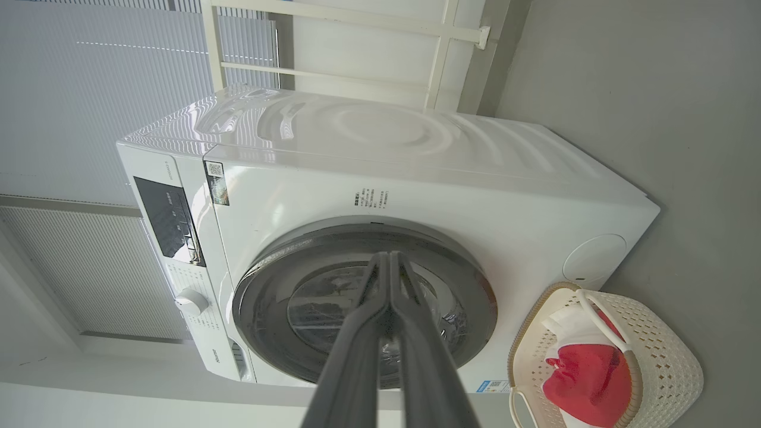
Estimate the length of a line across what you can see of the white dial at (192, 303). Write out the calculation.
Actual size: about 5.5 cm
Opposite edges: (180, 291), (201, 312)
Apparent size = sqrt((201 - 180)^2 + (312 - 291)^2) = 30 px
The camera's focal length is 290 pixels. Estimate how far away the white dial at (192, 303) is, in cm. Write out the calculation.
Distance = focal length * actual size / apparent size = 290 * 5.5 / 30 = 53.2 cm
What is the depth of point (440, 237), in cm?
43.1
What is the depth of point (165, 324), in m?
2.045
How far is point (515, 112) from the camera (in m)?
0.975
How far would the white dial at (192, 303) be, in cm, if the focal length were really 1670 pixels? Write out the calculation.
Distance = focal length * actual size / apparent size = 1670 * 5.5 / 30 = 306.2 cm
